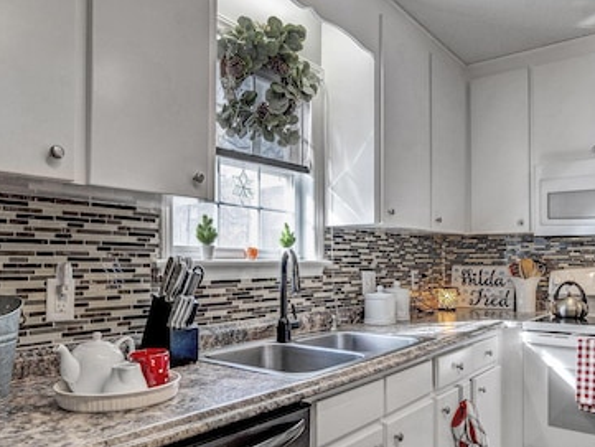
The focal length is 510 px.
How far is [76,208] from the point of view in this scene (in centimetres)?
153

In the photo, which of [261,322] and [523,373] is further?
[523,373]

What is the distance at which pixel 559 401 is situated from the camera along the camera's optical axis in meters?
2.33

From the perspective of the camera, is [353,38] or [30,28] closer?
[30,28]

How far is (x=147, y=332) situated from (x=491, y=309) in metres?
2.28

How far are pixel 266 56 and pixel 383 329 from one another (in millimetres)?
1241

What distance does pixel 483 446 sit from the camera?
2.21 m

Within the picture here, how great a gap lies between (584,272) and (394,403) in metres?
1.78

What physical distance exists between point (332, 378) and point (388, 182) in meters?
1.24

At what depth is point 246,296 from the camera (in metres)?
2.05

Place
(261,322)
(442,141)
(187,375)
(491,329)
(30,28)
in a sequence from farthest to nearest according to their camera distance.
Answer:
(442,141)
(491,329)
(261,322)
(187,375)
(30,28)

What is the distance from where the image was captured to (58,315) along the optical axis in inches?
57.3

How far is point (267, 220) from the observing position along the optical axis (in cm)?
230

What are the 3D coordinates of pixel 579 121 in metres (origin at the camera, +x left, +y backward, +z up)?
(-1.58, -2.76, 0.57)

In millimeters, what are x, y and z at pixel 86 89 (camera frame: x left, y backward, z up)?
(454, -1210, 286)

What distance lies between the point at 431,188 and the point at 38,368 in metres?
2.03

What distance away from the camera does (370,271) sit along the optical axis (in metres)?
2.70

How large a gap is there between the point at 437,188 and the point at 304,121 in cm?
86

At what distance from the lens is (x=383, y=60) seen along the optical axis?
2410 millimetres

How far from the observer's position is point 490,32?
280 centimetres

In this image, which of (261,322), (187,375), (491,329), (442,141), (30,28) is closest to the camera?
(30,28)

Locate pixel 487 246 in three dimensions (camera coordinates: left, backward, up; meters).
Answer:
(-1.27, -3.29, -0.16)

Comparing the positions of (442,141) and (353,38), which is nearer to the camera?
(353,38)
